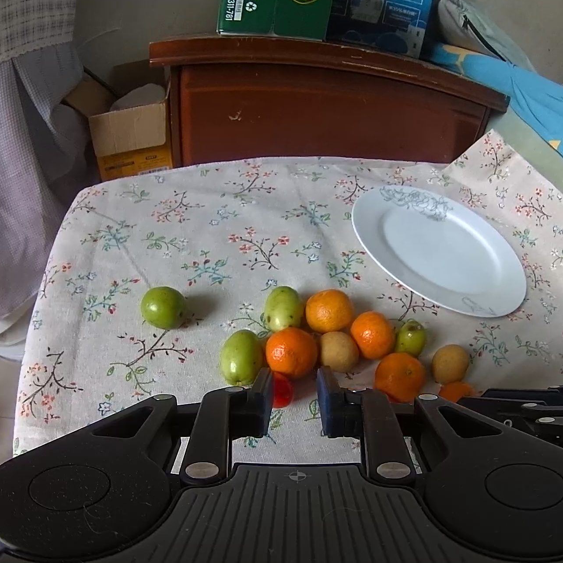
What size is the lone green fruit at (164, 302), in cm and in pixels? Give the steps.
True size ~ 2.9 cm
Edge pixels: (157, 328), (169, 286)
Apparent size = sqrt((169 - 157)**2 + (328 - 286)**2) = 44 px
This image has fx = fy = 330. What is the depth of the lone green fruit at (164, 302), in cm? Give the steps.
Depth = focal length * true size / apparent size = 330 * 2.9 / 44 = 21.8 cm
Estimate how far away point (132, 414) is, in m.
0.084
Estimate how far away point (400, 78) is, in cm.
31.3
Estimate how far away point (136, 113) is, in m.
0.383
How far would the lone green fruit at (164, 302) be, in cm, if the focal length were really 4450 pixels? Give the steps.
Depth = focal length * true size / apparent size = 4450 * 2.9 / 44 = 293.3 cm
